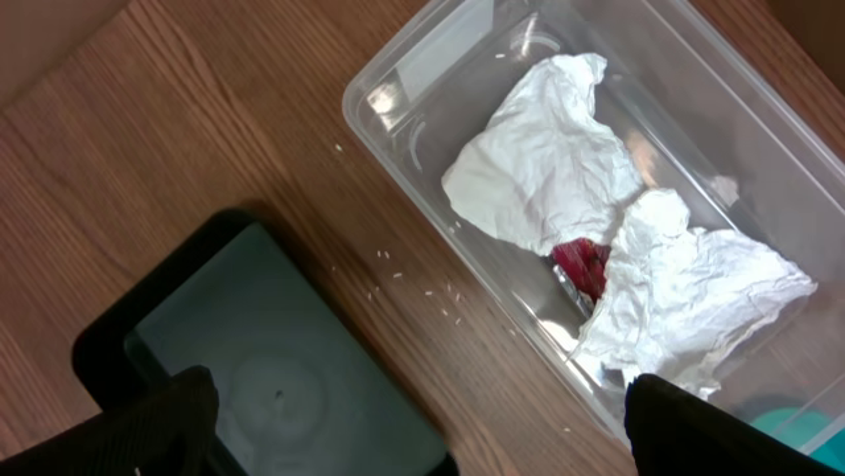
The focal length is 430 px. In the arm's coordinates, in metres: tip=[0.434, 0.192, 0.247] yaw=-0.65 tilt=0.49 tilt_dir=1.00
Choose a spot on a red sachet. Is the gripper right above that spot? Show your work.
Red sachet: at (578, 255)
Where the gripper would land: (435, 290)
Offset right in the picture ≈ 0.103 m
Offset up in the picture ≈ 0.030 m
Picture right, in the arm's axes = (cos(yaw), sin(yaw)) = (cos(-0.65), sin(-0.65)) = (0.796, -0.605)
Picture up, in the arm's axes = (-sin(yaw), cos(yaw)) = (0.605, 0.796)
Move = offset right × picture right + offset up × picture up = 0.103 × (0.796, -0.605) + 0.030 × (0.605, 0.796) = (0.100, -0.038) m
Target = tip + move = (0.434, 0.192) + (0.100, -0.038) = (0.534, 0.154) m
Distance to move = √(0.100² + (-0.038)²) = 0.107 m
Lined up (within 0.02 m)? 0.107 ≥ 0.02, so no
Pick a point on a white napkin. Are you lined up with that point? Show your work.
White napkin: at (541, 180)
Where the gripper would land: (435, 290)
Offset right in the picture ≈ 0.075 m
Offset up in the picture ≈ 0.083 m
Picture right, in the arm's axes = (cos(yaw), sin(yaw)) = (cos(-0.65), sin(-0.65)) = (0.796, -0.605)
Picture up, in the arm's axes = (-sin(yaw), cos(yaw)) = (0.605, 0.796)
Move = offset right × picture right + offset up × picture up = 0.075 × (0.796, -0.605) + 0.083 × (0.605, 0.796) = (0.110, 0.021) m
Target = tip + move = (0.434, 0.192) + (0.110, 0.021) = (0.544, 0.213) m
Distance to move = √(0.110² + 0.021²) = 0.112 m
Lined up (within 0.02 m)? 0.112 ≥ 0.02, so no
